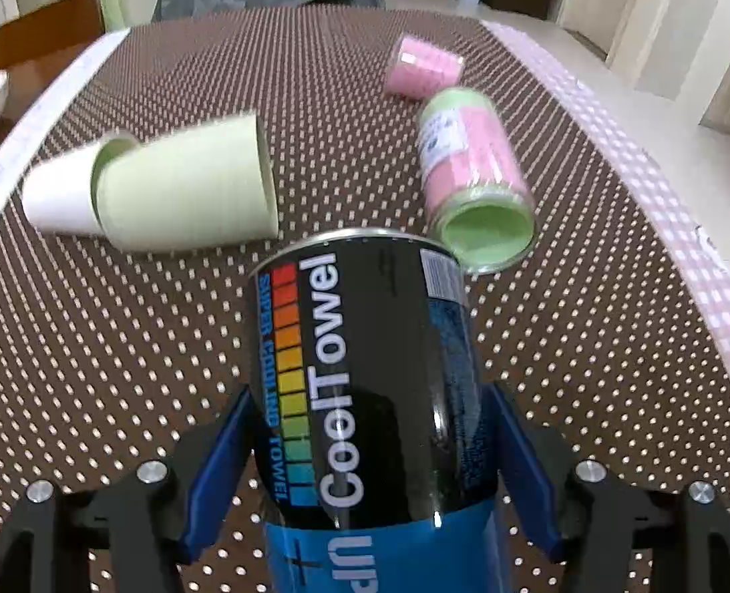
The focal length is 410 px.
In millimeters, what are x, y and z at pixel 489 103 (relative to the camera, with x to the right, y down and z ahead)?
(93, -145, 275)

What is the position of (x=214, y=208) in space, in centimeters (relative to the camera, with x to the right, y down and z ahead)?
(-8.2, -4.7, 20.8)

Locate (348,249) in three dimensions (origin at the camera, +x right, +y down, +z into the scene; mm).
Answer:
(-4, -11, 94)

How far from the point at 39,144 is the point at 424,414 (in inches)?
18.49

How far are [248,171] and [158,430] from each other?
14.2cm

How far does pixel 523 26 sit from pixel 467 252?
3.594 metres

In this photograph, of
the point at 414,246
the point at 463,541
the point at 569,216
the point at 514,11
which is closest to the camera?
the point at 463,541

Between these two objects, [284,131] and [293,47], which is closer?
[284,131]

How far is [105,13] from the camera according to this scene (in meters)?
1.446

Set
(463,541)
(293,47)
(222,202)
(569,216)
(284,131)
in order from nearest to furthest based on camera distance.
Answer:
(463,541)
(222,202)
(569,216)
(284,131)
(293,47)

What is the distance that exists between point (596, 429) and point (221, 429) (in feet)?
0.680

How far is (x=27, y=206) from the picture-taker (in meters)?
0.218

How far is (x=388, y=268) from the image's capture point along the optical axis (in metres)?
0.092

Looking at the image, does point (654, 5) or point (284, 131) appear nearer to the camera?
point (284, 131)

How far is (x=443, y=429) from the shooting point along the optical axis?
0.272ft

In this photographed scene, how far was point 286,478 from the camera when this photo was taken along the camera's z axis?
8.2 cm

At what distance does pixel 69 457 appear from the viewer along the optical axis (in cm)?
16.8

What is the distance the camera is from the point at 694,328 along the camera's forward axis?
24.6cm

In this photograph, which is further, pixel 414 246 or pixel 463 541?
pixel 414 246

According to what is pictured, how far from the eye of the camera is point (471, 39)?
51.5 centimetres

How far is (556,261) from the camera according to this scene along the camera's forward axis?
272 mm

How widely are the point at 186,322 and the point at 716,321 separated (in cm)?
40.4

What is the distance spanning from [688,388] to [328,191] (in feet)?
0.981
